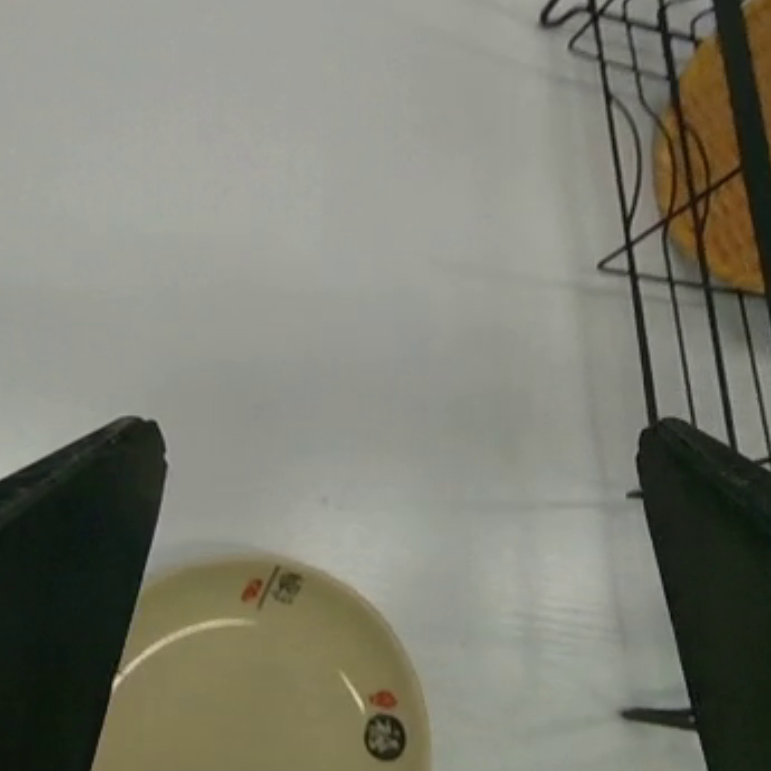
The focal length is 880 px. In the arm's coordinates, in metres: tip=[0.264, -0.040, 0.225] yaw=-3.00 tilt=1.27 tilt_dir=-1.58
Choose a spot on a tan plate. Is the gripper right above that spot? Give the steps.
Tan plate: pixel (267, 722)
Where the gripper would land: (178, 552)
Error right in the image ≈ 0.037 m
Error up in the image ≈ -0.062 m
Image right, in the arm's axes = (cos(yaw), sin(yaw)) = (cos(-3.00), sin(-3.00)) = (-0.990, -0.141)
Image up, in the arm's axes = (-sin(yaw), cos(yaw)) = (0.141, -0.990)
Move = error right * image right + error up * image up = 0.037 * (-0.990, -0.141) + (-0.062) * (0.141, -0.990) = (-0.045, 0.056) m
Target = tip + move = (0.264, -0.040) + (-0.045, 0.056) = (0.219, 0.016) m
Length of the move = sqrt((-0.045)^2 + 0.056^2) = 0.072 m
Lined up (within 0.02 m)? 0.072 >= 0.02, so no
